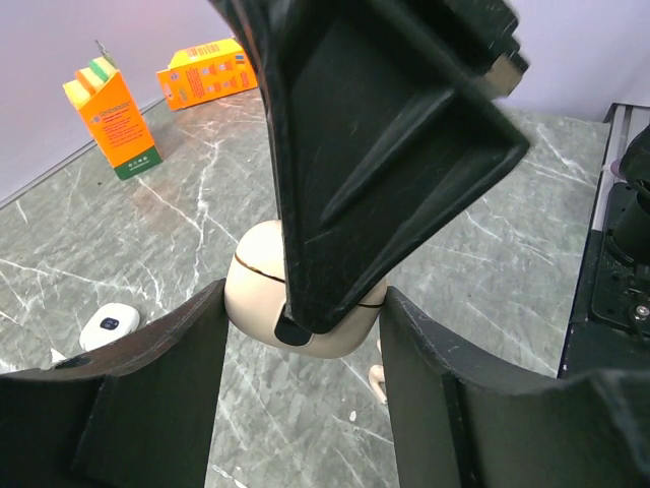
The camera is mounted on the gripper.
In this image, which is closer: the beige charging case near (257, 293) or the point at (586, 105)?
the beige charging case near (257, 293)
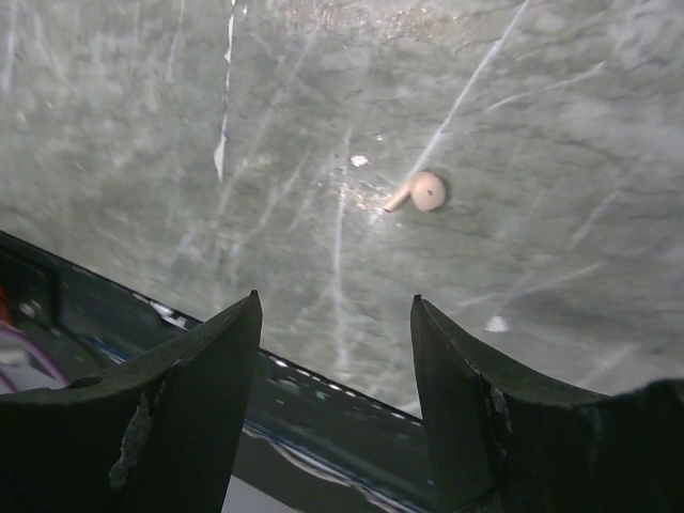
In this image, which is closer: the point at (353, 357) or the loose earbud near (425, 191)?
the loose earbud near (425, 191)
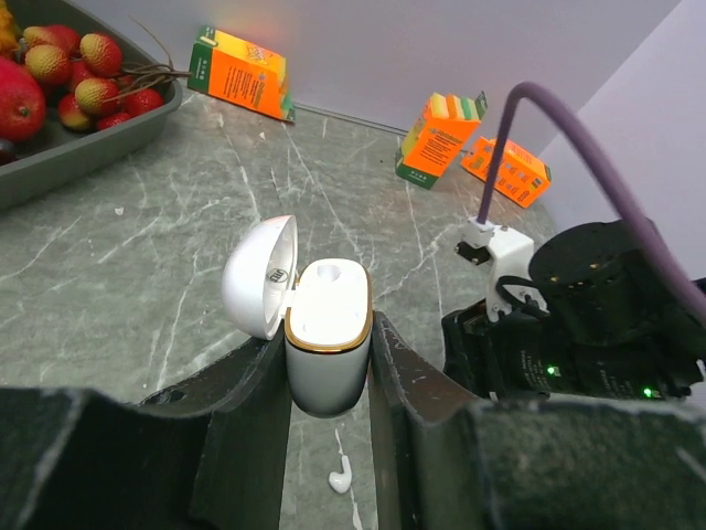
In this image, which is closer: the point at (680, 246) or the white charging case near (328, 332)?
the white charging case near (328, 332)
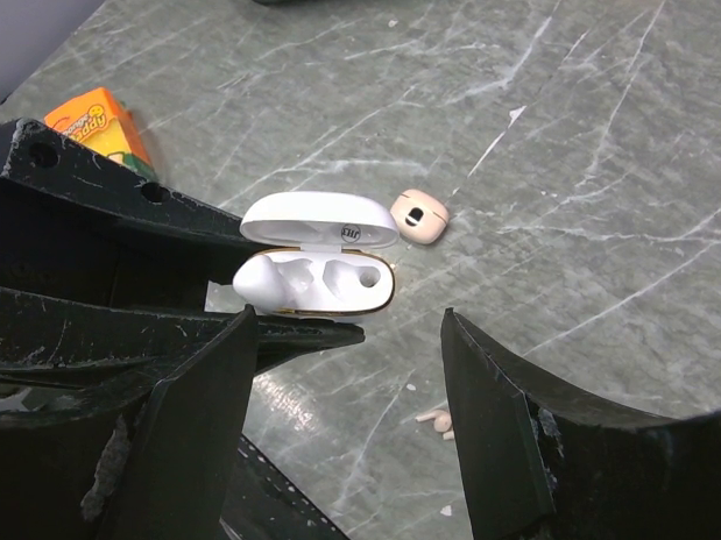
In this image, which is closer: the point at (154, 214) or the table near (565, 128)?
the point at (154, 214)
